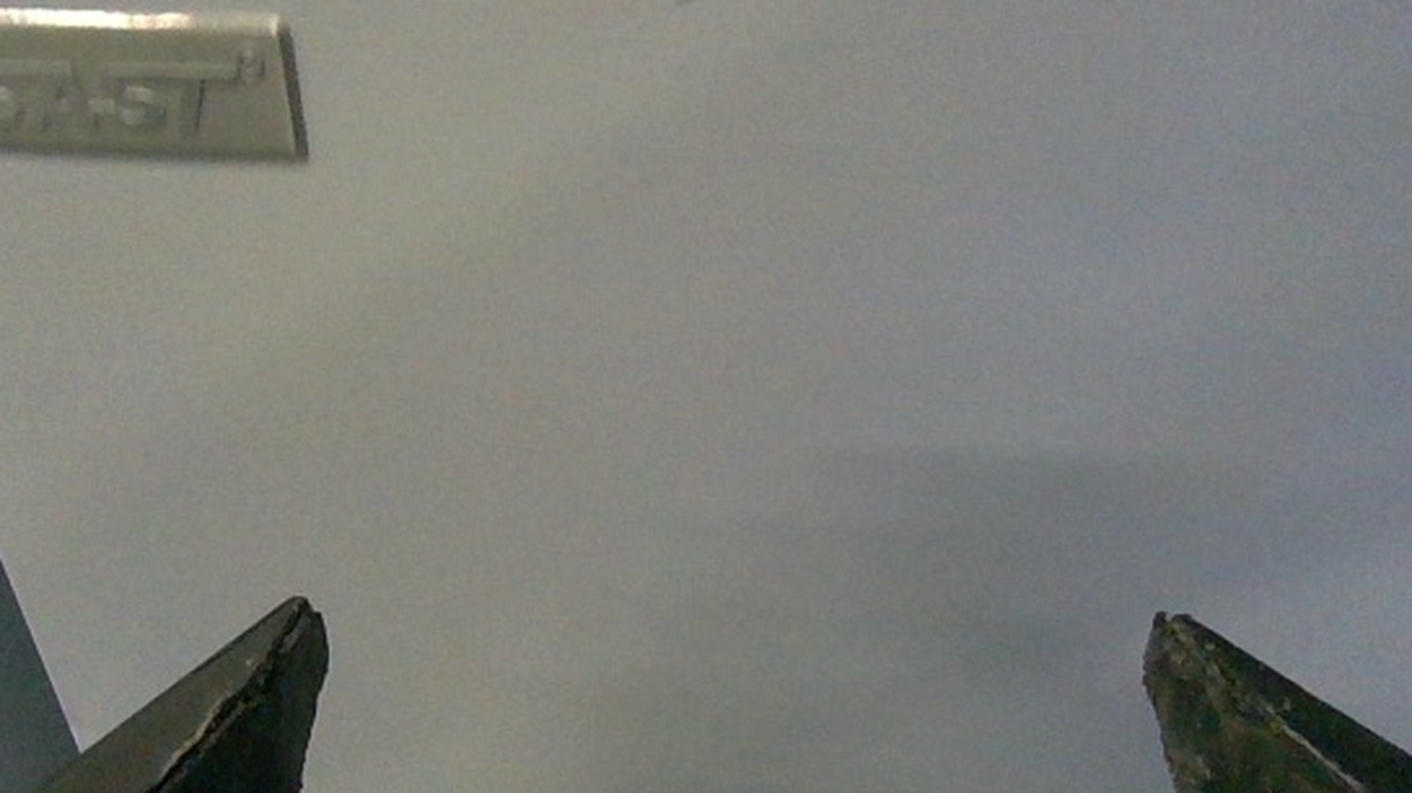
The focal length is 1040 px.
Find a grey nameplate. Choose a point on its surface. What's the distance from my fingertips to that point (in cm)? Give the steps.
Where the fingertips would meet: at (732, 644), depth ≈ 10.2 cm
Grey nameplate: at (107, 81), depth ≈ 18.7 cm
Forward = object depth - fingertip depth = 18.7 - 10.2 = 8.5 cm
Right of the fingertips ≈ -10.7 cm
Down from the fingertips ≈ -8.4 cm
Straight-line distance = √(forward² + right² + down²) = √(8.5² + (-10.7)² + (-8.4)²) = 16.0 cm
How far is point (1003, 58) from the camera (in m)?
0.175
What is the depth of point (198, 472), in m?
0.230
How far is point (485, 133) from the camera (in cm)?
18.8
